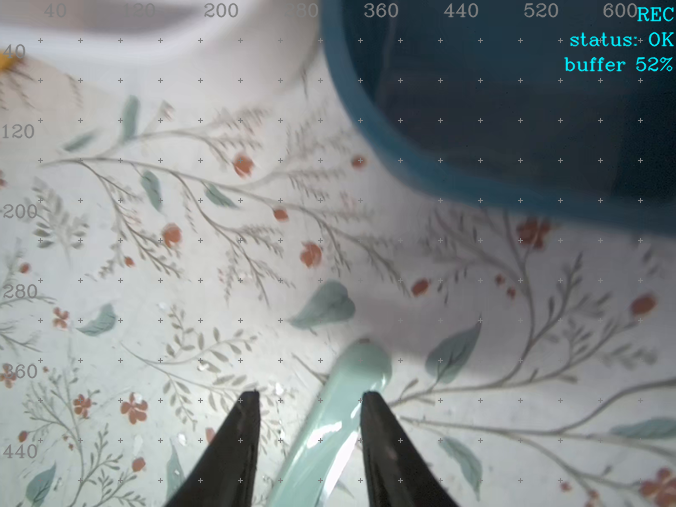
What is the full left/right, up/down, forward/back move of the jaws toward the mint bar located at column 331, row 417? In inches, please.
0.4 inches to the right, 1.6 inches down and 1.0 inches forward.
